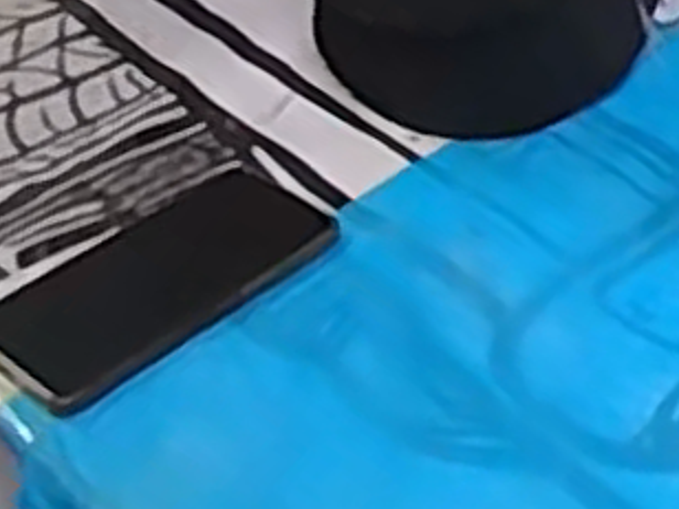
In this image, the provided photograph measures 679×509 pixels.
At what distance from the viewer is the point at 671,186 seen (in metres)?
0.69

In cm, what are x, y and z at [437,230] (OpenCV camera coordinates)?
(4.7, -1.2, 67.4)

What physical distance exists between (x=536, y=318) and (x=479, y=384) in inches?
2.17

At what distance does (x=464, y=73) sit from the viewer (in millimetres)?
720

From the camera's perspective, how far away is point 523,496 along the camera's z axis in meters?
0.55

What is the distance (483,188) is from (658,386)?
0.16 metres

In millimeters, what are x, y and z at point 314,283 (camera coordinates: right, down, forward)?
(-11, 13, 657)

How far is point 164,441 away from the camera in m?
0.59

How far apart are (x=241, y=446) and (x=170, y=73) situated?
0.982ft

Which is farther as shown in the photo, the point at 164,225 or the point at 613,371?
the point at 164,225

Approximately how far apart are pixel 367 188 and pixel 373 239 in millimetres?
59

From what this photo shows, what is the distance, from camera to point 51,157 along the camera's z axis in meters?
0.77

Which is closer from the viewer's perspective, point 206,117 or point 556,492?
point 556,492

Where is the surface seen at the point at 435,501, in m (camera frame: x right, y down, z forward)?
(0.038, 0.097, 0.550)

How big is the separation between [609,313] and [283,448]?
0.16 meters

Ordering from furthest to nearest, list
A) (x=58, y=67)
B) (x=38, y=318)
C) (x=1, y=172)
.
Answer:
(x=58, y=67)
(x=1, y=172)
(x=38, y=318)

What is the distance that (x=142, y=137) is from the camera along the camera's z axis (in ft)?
2.51

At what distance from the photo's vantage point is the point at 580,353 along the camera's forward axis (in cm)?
61.0

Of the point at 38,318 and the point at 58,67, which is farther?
the point at 58,67

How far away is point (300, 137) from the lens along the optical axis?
0.76 meters

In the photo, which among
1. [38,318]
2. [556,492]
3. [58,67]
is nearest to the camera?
[556,492]

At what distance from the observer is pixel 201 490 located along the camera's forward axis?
1.865ft

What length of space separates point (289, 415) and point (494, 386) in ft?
0.29
